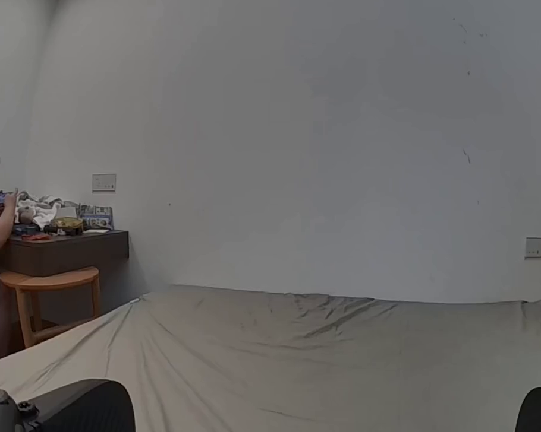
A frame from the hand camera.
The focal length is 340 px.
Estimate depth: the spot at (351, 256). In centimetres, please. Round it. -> ~141 cm.
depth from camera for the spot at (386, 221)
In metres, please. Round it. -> ~1.36 m.
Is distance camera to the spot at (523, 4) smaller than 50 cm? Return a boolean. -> False
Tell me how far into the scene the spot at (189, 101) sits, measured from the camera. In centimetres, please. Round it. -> ~158 cm.
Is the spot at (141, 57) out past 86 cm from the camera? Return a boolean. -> True
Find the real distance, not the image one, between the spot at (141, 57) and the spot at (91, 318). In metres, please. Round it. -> ~1.32 m.
